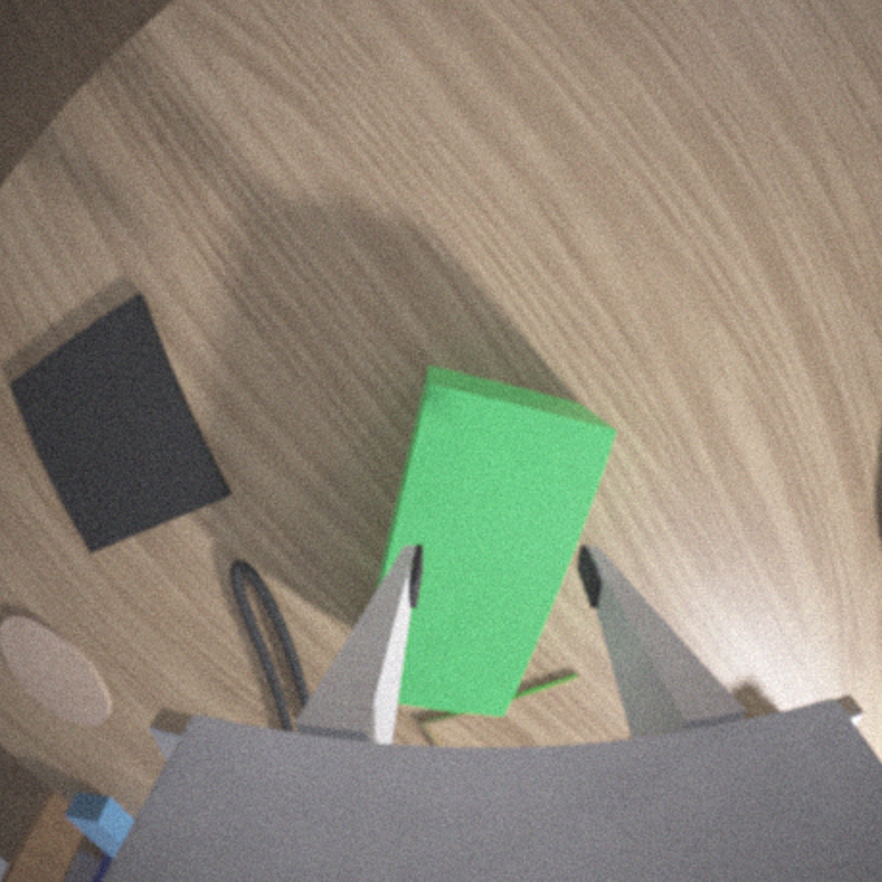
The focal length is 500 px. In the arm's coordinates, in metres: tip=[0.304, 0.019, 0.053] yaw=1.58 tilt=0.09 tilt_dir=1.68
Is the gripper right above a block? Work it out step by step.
Block: at (488, 532)
Going straight down, the gripper lands at: (491, 524)
Offset right in the picture ≈ -0.001 m
Offset up in the picture ≈ -0.003 m
Picture right, in the arm's axes = (cos(yaw), sin(yaw)) = (cos(1.58), sin(1.58)) = (-0.009, 1.000)
Picture up, in the arm's axes = (-sin(yaw), cos(yaw)) = (-1.000, -0.009)
Move = offset right * picture right + offset up * picture up = -0.001 * (-0.009, 1.000) + (-0.003) * (-1.000, -0.009) = (0.003, -0.001) m
Goal = tip + move = (0.304, 0.019) + (0.003, -0.001) = (0.307, 0.018) m
Length of the move = sqrt(0.003^2 + (-0.001)^2) = 0.003 m
Lined up (within 0.02 m)? 0.003 < 0.02, so yes
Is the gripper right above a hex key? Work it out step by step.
Hex key: at (518, 698)
Going straight down, the gripper lands at: (491, 524)
Offset right in the picture ≈ 0.023 m
Offset up in the picture ≈ -0.119 m
Picture right, in the arm's axes = (cos(yaw), sin(yaw)) = (cos(1.58), sin(1.58)) = (-0.009, 1.000)
Picture up, in the arm's axes = (-sin(yaw), cos(yaw)) = (-1.000, -0.009)
Move = offset right * picture right + offset up * picture up = 0.023 * (-0.009, 1.000) + (-0.119) * (-1.000, -0.009) = (0.119, 0.024) m
Goal = tip + move = (0.304, 0.019) + (0.119, 0.024) = (0.423, 0.043) m
Length of the move = sqrt(0.119^2 + 0.024^2) = 0.121 m
Lined up (within 0.02 m)? 0.121 >= 0.02, so no
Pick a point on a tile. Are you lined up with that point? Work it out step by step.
Tile: at (118, 430)
Going straight down, the gripper lands at: (491, 524)
Offset right in the picture ≈ -0.153 m
Offset up in the picture ≈ 0.023 m
Picture right, in the arm's axes = (cos(yaw), sin(yaw)) = (cos(1.58), sin(1.58)) = (-0.009, 1.000)
Picture up, in the arm's axes = (-sin(yaw), cos(yaw)) = (-1.000, -0.009)
Move = offset right * picture right + offset up * picture up = -0.153 * (-0.009, 1.000) + 0.023 * (-1.000, -0.009) = (-0.022, -0.153) m
Goal = tip + move = (0.304, 0.019) + (-0.022, -0.153) = (0.282, -0.134) m
Length of the move = sqrt((-0.022)^2 + (-0.153)^2) = 0.155 m
Lined up (within 0.02 m)? 0.155 >= 0.02, so no
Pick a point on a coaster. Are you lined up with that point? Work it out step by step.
Coaster: at (54, 671)
Going straight down, the gripper lands at: (491, 524)
Offset right in the picture ≈ -0.256 m
Offset up in the picture ≈ -0.131 m
Picture right, in the arm's axes = (cos(yaw), sin(yaw)) = (cos(1.58), sin(1.58)) = (-0.009, 1.000)
Picture up, in the arm's axes = (-sin(yaw), cos(yaw)) = (-1.000, -0.009)
Move = offset right * picture right + offset up * picture up = -0.256 * (-0.009, 1.000) + (-0.131) * (-1.000, -0.009) = (0.133, -0.255) m
Goal = tip + move = (0.304, 0.019) + (0.133, -0.255) = (0.437, -0.236) m
Length of the move = sqrt(0.133^2 + (-0.255)^2) = 0.288 m
Lined up (within 0.02 m)? 0.288 >= 0.02, so no
